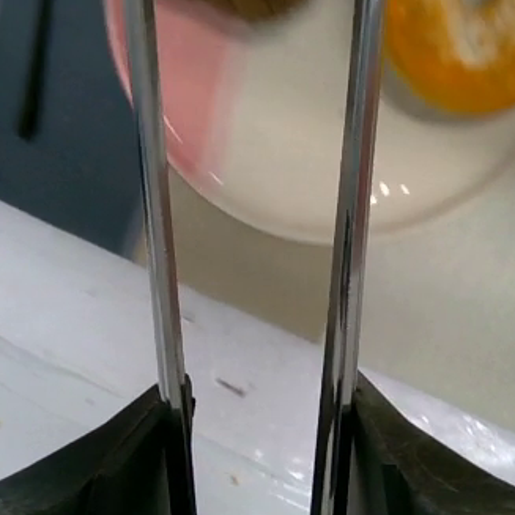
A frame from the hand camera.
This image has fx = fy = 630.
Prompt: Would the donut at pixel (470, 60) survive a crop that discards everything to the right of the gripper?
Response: no

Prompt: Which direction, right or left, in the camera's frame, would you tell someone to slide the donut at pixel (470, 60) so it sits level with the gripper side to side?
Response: left

